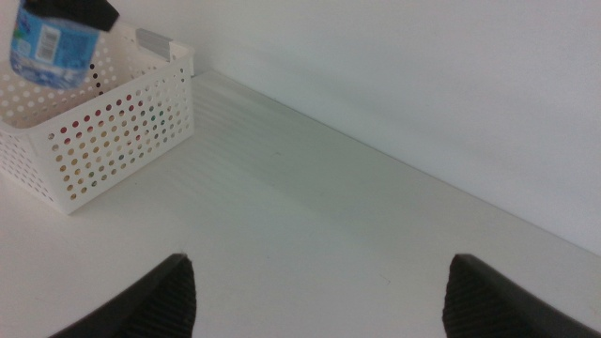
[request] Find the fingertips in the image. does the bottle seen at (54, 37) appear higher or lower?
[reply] higher
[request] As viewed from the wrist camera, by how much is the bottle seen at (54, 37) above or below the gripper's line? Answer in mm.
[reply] 50 mm up
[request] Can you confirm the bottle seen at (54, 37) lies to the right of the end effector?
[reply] no
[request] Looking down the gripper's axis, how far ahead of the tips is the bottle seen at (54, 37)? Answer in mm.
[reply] 280 mm
